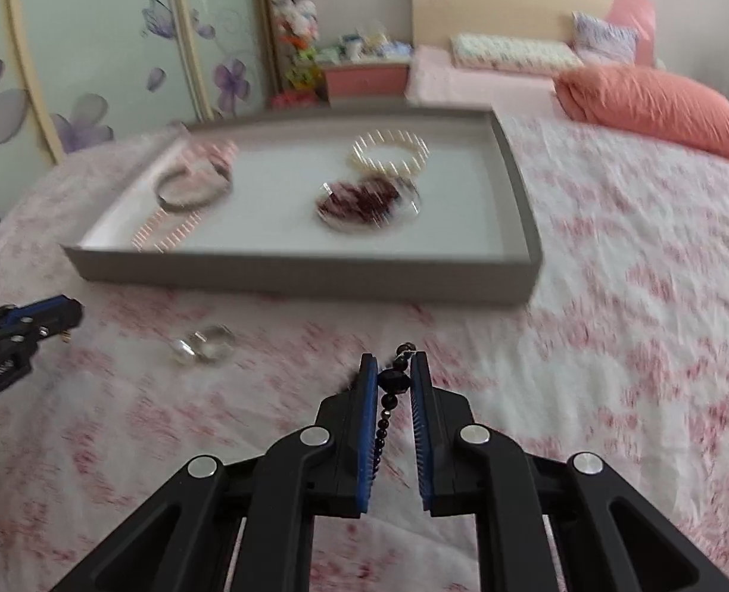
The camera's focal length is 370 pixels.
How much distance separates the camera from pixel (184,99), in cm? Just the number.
128
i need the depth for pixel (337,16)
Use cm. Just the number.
170
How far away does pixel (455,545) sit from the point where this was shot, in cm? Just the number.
11
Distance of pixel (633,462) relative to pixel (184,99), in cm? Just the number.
173
